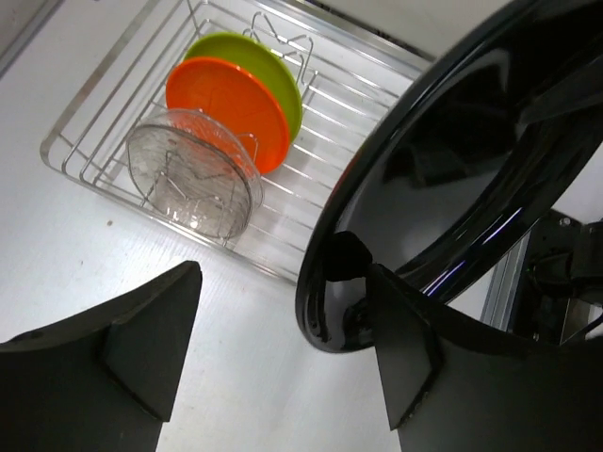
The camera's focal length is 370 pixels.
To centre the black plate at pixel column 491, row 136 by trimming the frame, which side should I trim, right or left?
Left.
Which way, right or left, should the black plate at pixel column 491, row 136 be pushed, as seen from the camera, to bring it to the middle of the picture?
Left.
